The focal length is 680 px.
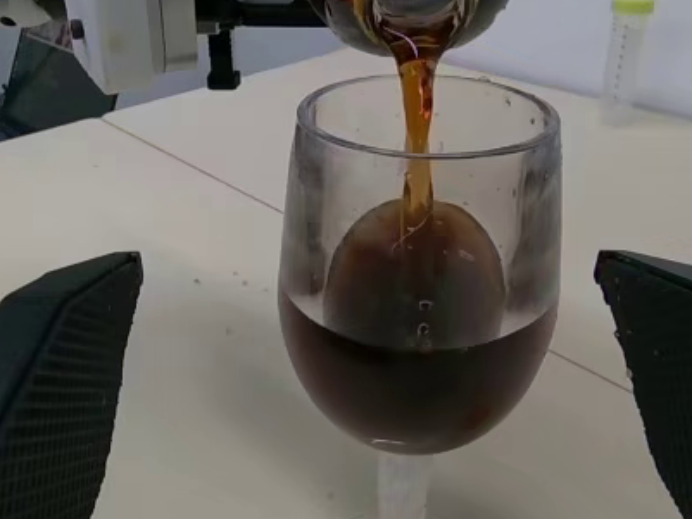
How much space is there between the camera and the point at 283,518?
261mm

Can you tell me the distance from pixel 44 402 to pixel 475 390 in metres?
0.117

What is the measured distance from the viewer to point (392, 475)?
21.8 cm

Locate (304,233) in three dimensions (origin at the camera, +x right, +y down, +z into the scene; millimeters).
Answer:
(-10, -6, 164)

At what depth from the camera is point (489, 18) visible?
0.547ft

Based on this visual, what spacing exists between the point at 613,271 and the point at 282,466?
0.208 metres

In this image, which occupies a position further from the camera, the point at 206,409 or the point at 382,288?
the point at 206,409

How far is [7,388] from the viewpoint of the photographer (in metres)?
0.062

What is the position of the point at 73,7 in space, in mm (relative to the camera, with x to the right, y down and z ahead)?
(-76, -70, 180)

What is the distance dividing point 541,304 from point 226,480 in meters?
0.164

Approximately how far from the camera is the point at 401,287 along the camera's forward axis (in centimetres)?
15.5

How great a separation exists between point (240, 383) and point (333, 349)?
6.49 inches

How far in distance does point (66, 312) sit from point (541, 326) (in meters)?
0.125

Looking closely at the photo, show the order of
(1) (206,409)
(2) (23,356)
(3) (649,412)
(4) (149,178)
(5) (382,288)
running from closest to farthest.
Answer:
(2) (23,356), (3) (649,412), (5) (382,288), (1) (206,409), (4) (149,178)

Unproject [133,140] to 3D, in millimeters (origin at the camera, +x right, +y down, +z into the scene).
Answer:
(-185, -104, 578)

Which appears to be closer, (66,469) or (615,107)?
(66,469)

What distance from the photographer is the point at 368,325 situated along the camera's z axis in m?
0.159

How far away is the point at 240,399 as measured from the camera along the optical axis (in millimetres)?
312

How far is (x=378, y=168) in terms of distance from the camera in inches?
5.72

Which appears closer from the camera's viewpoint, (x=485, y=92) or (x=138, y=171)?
(x=485, y=92)

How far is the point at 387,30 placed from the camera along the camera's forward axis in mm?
163

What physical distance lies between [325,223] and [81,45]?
0.284 ft

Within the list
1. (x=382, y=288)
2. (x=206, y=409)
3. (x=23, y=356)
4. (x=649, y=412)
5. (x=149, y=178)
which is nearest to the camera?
(x=23, y=356)
